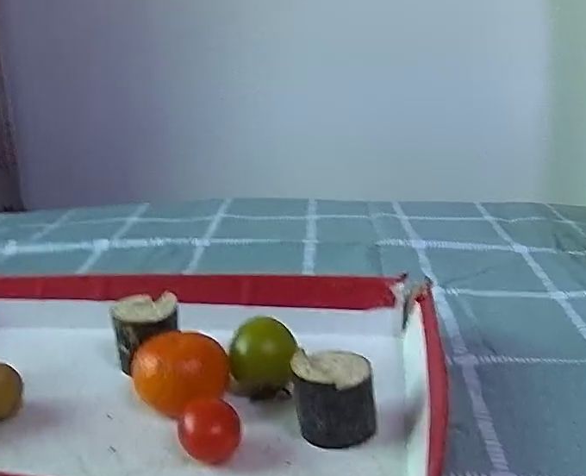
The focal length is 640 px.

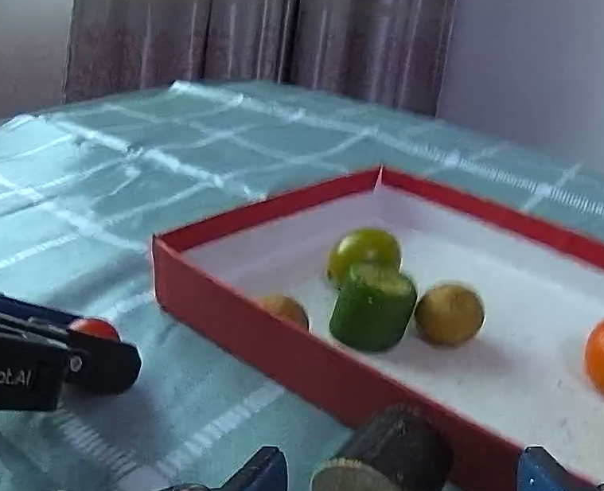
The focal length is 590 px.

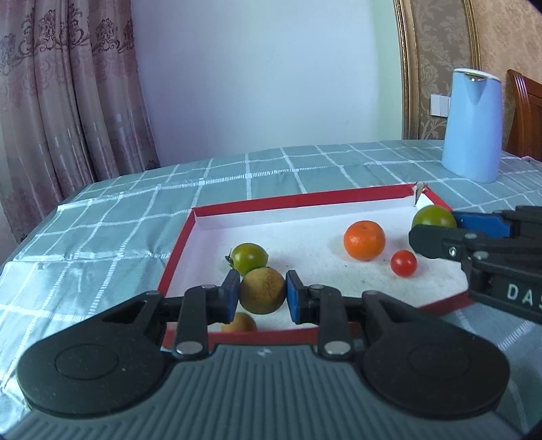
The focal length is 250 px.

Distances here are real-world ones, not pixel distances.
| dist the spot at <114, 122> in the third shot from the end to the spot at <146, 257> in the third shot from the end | 0.873 m |
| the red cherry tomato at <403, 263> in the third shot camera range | 0.214 m |
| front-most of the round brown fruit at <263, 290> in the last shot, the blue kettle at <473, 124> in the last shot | the round brown fruit |
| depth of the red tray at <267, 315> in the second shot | 0.223 m |
